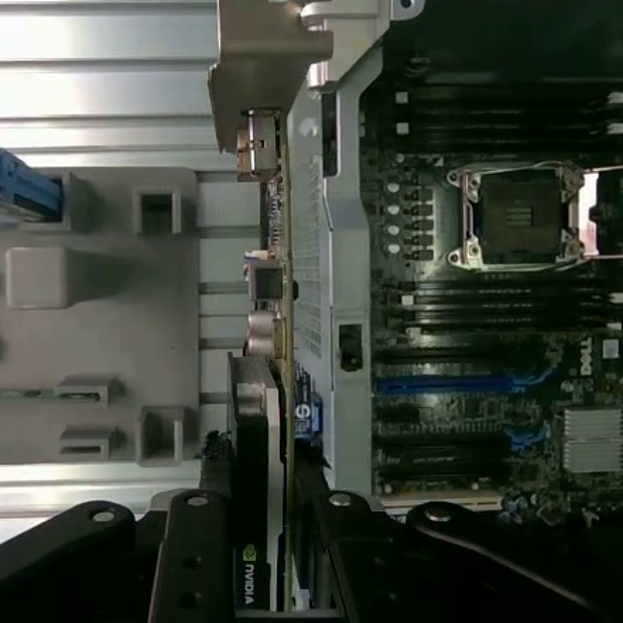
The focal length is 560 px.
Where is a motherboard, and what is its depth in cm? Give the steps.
Location: (524, 205)
Endpoints: (524, 88), (524, 520)
Span in the image = 520 - 88 = 432 px
True span ~ 30.3 cm
Depth = focal length * true span / span in the image = 560 * 30.3 / 432 = 39.3 cm
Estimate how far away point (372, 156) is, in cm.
38.2
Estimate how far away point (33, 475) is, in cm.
40.1
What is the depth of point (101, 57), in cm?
39.2
